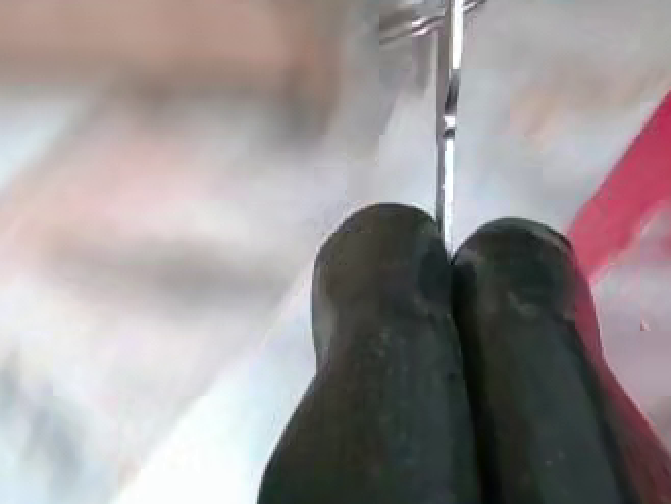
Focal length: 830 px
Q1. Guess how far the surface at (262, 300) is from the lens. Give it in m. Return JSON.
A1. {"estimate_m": 0.792}

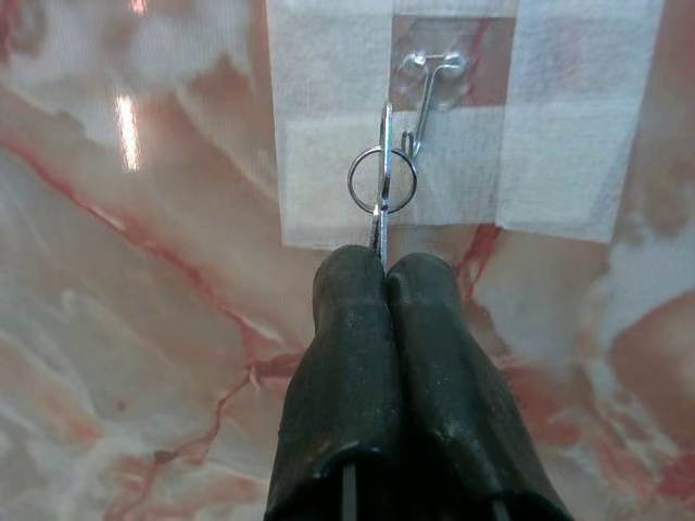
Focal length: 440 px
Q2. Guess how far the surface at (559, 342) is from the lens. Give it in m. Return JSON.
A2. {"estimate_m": 0.142}

